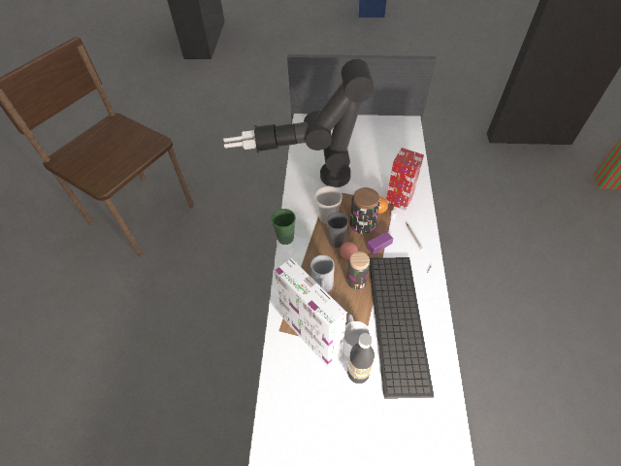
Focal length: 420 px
> how far apart the cup at [327, 199] and the bottle at [361, 359]
Round it. Write numbers in words.
two feet
> how far apart point [333, 345] and point [332, 147]
Round it. Write numbers in words.
two feet
> how far apart the box at [310, 312] and point [418, 89]
Round it. Write numbers in words.
four feet
> how far apart point [149, 239] and point [387, 268]
Round it. Write numbers in words.
five feet
> So which is further, point [333, 345] or the cup at [327, 199]?
the cup at [327, 199]
> Which one is less deep in the scene, point [387, 268] or the bottle at [361, 359]?
the bottle at [361, 359]
> Guess how far the box at [310, 312] is from the lens. Round it. Write numbers in words.
three feet
